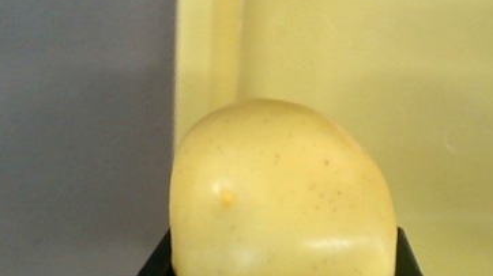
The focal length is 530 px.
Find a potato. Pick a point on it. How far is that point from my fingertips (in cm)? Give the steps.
Where the fingertips would meet: pixel (286, 275), depth ~ 16.4 cm
Potato: pixel (283, 227), depth ~ 11.5 cm
Forward = object depth - fingertip depth = 11.5 - 16.4 = -4.9 cm
Right of the fingertips ~ 0.2 cm
Down from the fingertips ~ -2.9 cm
Total distance = sqrt(forward**2 + right**2 + down**2) = sqrt((-4.9)**2 + 0.2**2 + (-2.9)**2) = 5.7 cm
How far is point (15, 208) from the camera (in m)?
0.29
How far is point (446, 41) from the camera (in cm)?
26.9
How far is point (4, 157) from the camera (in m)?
0.28
